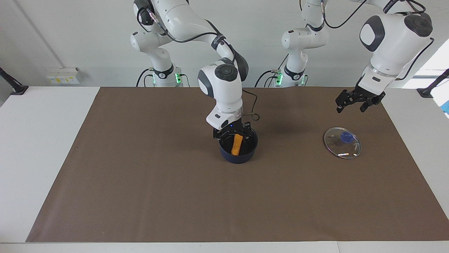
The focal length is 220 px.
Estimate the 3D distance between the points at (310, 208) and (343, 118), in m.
0.525
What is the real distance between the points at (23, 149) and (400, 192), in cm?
165.8
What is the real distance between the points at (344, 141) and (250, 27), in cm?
108.6
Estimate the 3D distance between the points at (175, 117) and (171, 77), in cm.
34.8
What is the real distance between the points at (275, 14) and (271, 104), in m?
0.792
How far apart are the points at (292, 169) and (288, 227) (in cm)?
24.4
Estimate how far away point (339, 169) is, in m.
0.948
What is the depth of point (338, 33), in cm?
168.1
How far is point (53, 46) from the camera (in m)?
1.707
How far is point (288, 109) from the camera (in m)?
1.150
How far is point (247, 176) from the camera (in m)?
0.925
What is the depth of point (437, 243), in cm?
79.1
